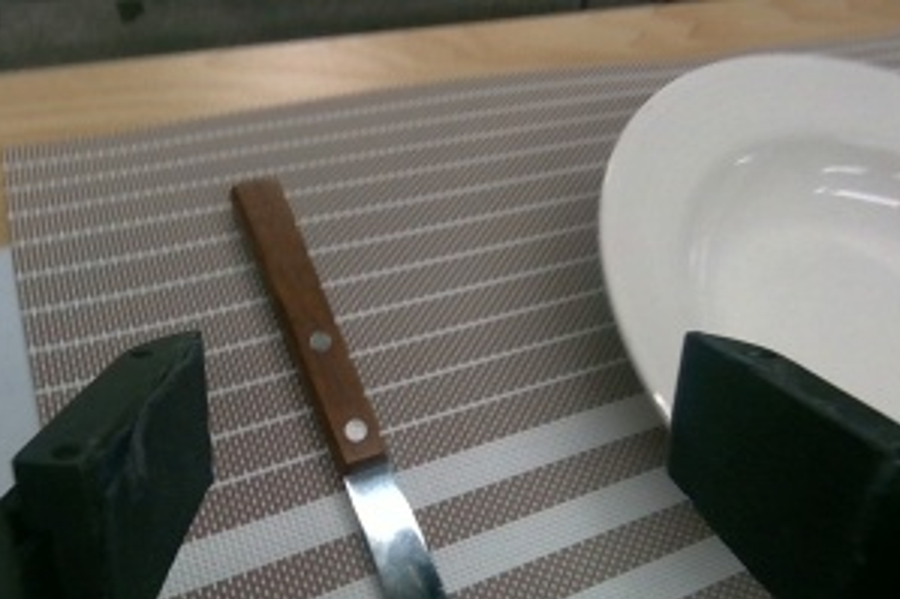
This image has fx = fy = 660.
### What's the riveted brown handle's width? Use millimeters.
15 mm

### Tell me the distance from the camera to the riveted brown handle. Use millimeters.
184 mm

### Depth of the white plate from the viewer? Use millimeters.
235 mm

### Need depth of the striped placemat from the camera. Use millimeters.
236 mm

